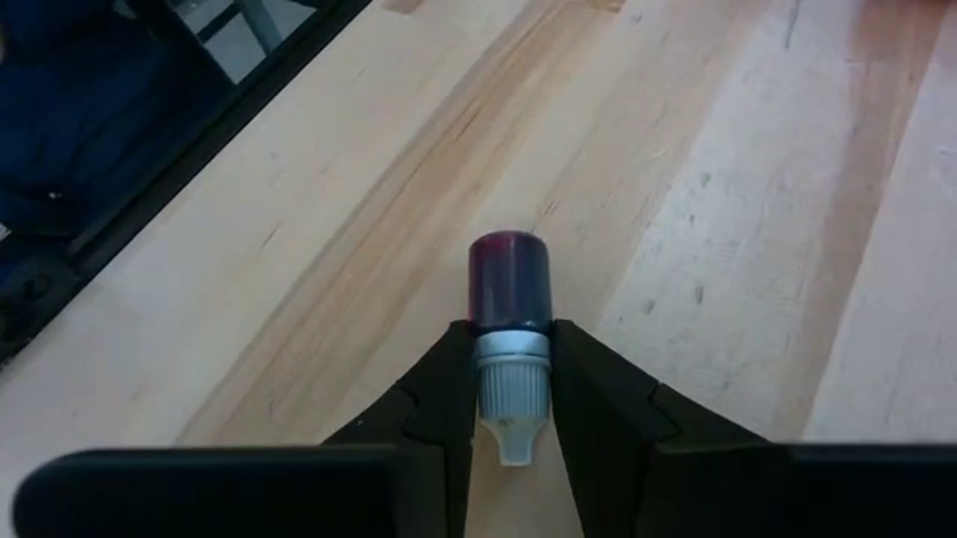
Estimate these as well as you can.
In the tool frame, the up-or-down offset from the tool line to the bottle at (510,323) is 0.9 cm up.
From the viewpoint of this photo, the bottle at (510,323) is 10.1 cm away.
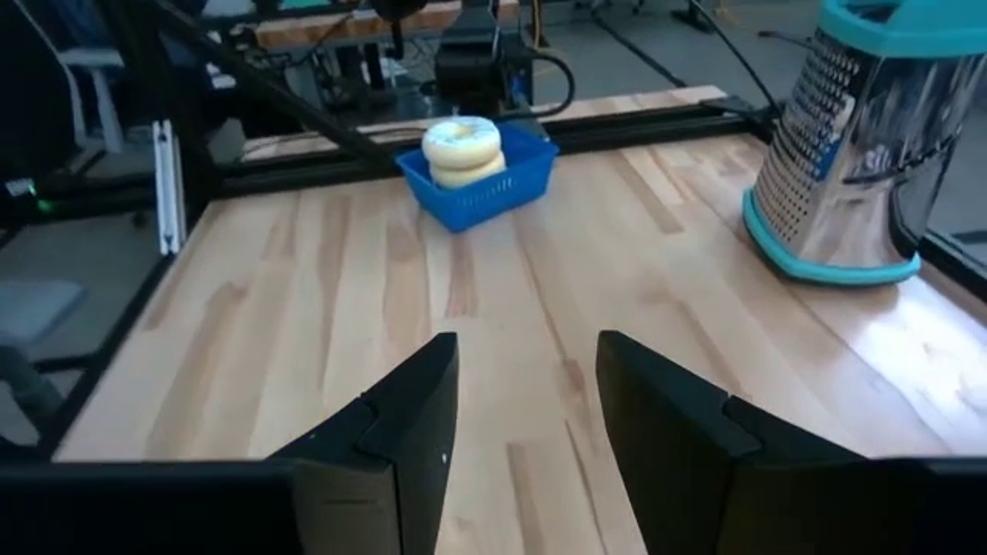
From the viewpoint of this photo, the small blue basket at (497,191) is 53.5 cm away.
